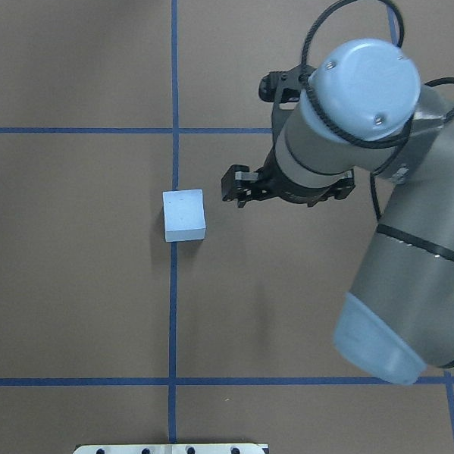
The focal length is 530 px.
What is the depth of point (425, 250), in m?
0.40
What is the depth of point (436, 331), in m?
0.40
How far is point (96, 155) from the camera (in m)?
0.88
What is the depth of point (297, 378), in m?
0.76
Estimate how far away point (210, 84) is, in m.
0.93
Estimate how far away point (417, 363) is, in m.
0.41
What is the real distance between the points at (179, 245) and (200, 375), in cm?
19.5
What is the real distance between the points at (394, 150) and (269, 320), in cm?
44.9
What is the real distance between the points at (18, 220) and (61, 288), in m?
0.13
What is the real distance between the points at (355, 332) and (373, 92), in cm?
18.6
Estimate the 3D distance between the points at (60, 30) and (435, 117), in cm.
75.7
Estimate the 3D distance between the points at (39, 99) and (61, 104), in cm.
4.1
